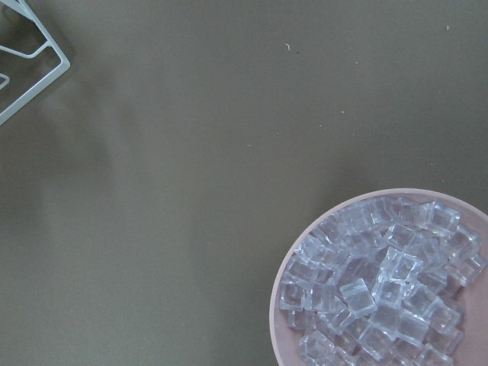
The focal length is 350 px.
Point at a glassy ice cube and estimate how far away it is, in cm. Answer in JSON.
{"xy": [358, 297], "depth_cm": 30.4}
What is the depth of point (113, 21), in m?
0.364
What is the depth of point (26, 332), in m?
0.388
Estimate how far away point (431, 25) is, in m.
0.344
